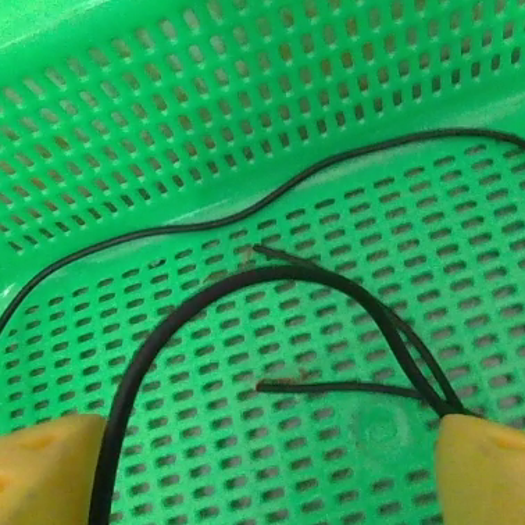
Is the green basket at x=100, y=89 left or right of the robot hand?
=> It's left for the green basket at x=100, y=89.
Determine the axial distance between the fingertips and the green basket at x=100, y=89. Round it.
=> Roughly 10 centimeters.
